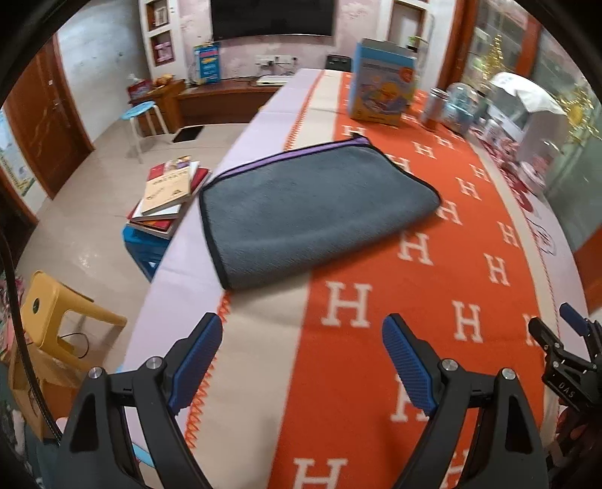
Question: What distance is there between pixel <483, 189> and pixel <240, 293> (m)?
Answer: 0.479 m

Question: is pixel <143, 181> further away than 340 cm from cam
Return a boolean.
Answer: false

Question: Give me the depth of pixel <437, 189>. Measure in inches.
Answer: 12.8 in

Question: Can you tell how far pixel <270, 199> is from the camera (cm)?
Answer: 27.6 cm

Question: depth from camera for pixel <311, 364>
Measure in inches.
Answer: 7.4 in

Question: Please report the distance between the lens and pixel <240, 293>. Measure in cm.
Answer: 22.1 cm

